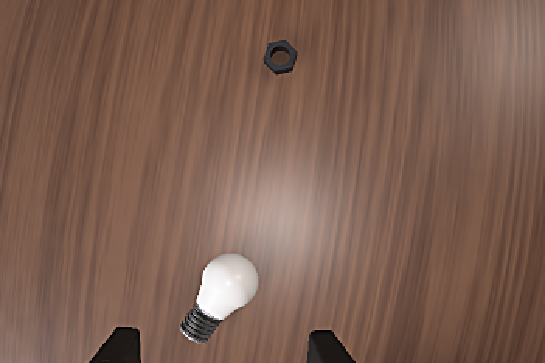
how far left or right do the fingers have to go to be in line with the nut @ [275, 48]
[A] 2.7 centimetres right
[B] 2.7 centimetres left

[A] 2.7 centimetres right

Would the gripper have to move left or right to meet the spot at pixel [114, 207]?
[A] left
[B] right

[A] left

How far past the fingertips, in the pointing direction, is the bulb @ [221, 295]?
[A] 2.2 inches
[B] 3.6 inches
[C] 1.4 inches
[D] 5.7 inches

[A] 2.2 inches

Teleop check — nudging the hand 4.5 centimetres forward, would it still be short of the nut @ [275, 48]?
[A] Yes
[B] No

[A] Yes

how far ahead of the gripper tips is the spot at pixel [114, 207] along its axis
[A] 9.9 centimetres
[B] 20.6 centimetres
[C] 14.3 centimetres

[A] 9.9 centimetres

